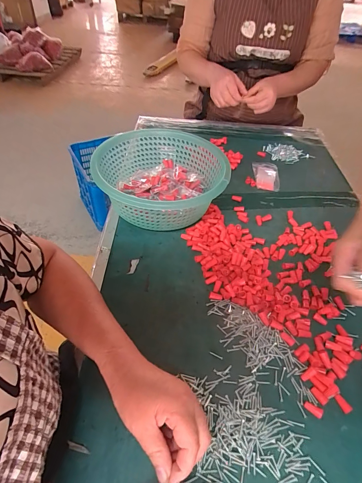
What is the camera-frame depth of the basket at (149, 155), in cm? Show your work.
Opposite edges: (91, 176), (231, 176)
Actual span parallel to the image plane ≈ 30.0 cm
Apparent span = 231 - 91 = 140 px
Focal length ≈ 290 px
Depth = focal length * actual span / apparent span = 290 * 30.0 / 140 = 62.1 cm
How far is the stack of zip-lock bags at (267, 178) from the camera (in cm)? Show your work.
Opposite edges: (265, 163), (265, 190)
Actual span parallel to the image plane ≈ 7.0 cm
Apparent span = 190 - 163 = 27 px
Depth = focal length * actual span / apparent span = 290 * 7.0 / 27 = 75.2 cm
